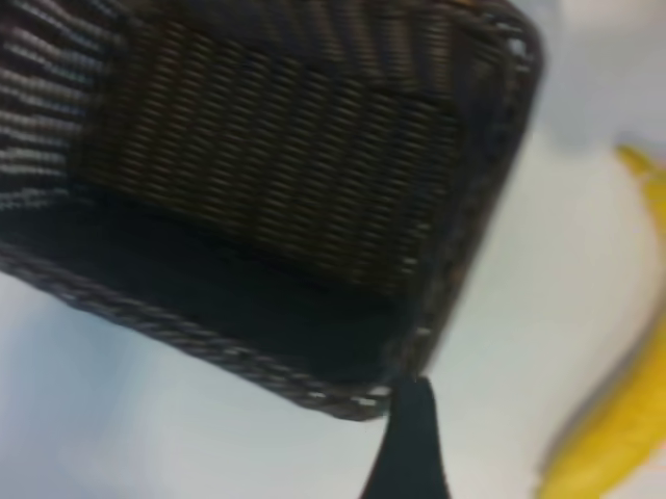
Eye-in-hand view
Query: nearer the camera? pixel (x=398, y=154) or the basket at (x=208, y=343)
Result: the basket at (x=208, y=343)
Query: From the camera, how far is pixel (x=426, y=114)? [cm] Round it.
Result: about 33cm
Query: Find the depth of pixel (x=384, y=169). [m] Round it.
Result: about 0.33m
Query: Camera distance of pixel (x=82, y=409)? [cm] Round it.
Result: about 39cm
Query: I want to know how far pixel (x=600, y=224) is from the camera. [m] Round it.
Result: about 0.33m
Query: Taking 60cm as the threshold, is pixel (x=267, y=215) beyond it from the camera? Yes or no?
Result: no
